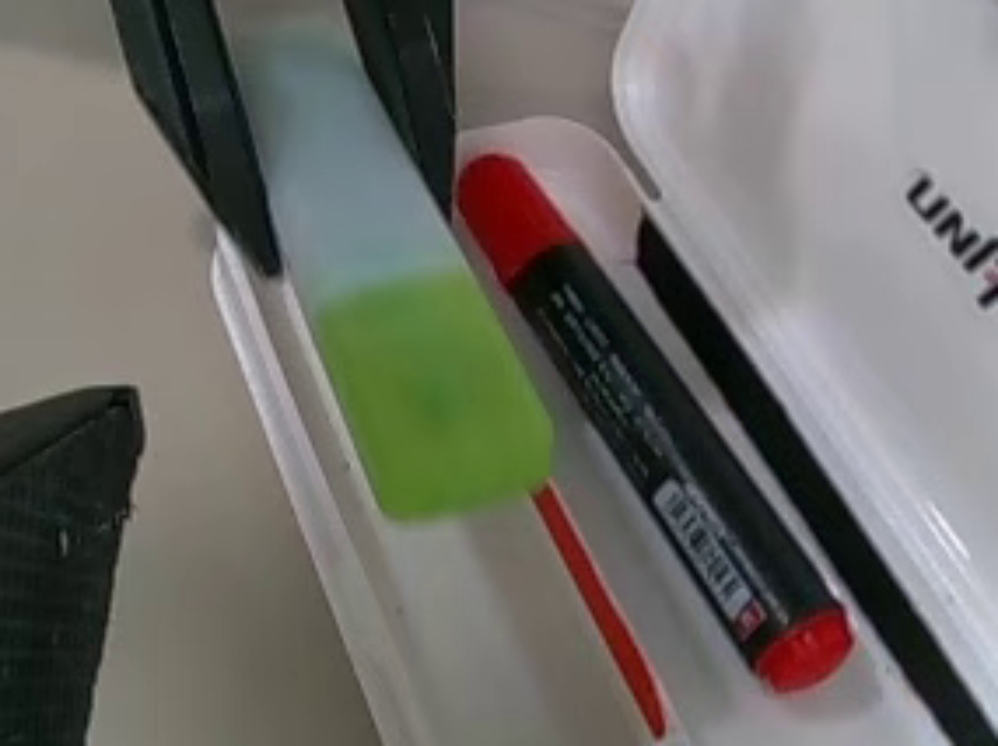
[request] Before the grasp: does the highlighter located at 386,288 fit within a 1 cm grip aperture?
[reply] no
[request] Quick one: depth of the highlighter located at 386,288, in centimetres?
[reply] 20.7 cm
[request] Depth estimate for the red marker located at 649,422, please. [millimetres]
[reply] 245 mm
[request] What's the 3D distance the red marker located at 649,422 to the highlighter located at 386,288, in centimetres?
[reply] 6.2 cm
